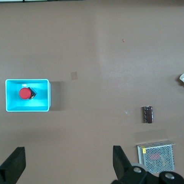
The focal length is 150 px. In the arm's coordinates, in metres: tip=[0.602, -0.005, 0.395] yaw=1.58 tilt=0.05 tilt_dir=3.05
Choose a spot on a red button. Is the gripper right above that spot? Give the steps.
Red button: at (25, 93)
Where the gripper would land: (76, 106)
Gap right in the image ~ -0.162 m
Gap up in the image ~ 0.055 m
Image right, in the arm's axes = (cos(yaw), sin(yaw)) = (cos(1.58), sin(1.58)) = (-0.009, 1.000)
Image up, in the arm's axes = (-sin(yaw), cos(yaw)) = (-1.000, -0.009)
Move = gap right * image right + gap up * image up = -0.162 * (-0.009, 1.000) + 0.055 * (-1.000, -0.009) = (-0.054, -0.162) m
Target = tip + move = (0.602, -0.005) + (-0.054, -0.162) = (0.548, -0.167) m
Length of the move = sqrt((-0.054)**2 + (-0.162)**2) = 0.171 m
Lined up (within 0.02 m)? 0.171 >= 0.02, so no
